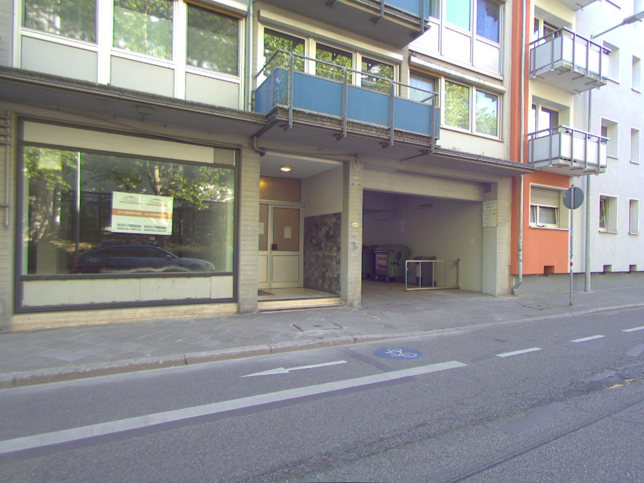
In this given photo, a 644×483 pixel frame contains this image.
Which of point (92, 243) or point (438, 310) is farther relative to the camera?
point (92, 243)

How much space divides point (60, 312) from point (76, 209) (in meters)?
13.4

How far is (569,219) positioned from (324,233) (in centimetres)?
916

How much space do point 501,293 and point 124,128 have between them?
34.6ft

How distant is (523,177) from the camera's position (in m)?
12.2

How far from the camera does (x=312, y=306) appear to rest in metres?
9.01

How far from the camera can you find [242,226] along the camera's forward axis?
8.29 metres

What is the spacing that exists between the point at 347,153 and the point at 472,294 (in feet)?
18.1

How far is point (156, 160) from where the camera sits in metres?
7.85

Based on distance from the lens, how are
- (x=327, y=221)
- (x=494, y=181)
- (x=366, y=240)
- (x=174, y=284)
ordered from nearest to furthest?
(x=174, y=284)
(x=327, y=221)
(x=494, y=181)
(x=366, y=240)

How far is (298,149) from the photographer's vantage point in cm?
889

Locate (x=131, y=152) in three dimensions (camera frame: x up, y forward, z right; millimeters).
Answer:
(1559, 7477, -3468)

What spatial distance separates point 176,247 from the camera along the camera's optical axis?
17117mm

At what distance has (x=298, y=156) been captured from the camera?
9.20 m

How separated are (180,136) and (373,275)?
10.1m

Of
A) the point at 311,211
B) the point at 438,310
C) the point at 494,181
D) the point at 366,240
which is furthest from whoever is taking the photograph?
the point at 366,240

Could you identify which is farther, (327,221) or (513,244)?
(513,244)

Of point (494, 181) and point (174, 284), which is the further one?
point (494, 181)

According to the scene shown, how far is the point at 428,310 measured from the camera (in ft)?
29.7

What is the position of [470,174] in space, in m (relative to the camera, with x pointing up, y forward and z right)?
(1.86, 11.32, 4.34)

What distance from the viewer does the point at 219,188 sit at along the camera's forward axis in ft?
30.0

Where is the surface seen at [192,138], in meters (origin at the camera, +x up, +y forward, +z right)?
(1.95, 7.96, -2.53)

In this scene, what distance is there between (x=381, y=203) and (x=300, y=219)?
5565 millimetres
